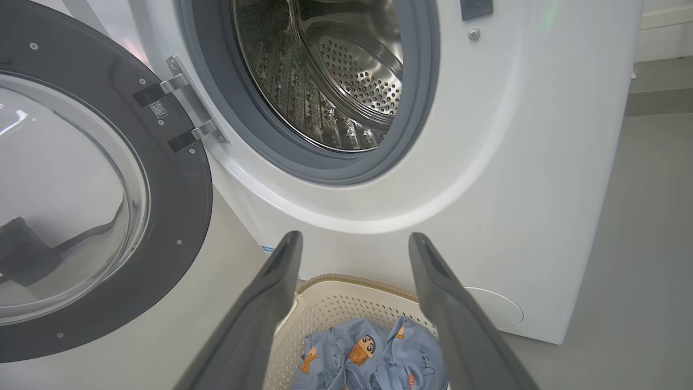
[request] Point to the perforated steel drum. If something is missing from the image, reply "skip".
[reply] [337, 81]
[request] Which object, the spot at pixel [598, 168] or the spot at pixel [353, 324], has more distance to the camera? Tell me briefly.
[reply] The spot at pixel [353, 324], it's more distant.
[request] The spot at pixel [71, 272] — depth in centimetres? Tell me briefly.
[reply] Its depth is about 37.0 centimetres.
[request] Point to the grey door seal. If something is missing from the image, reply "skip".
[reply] [419, 109]
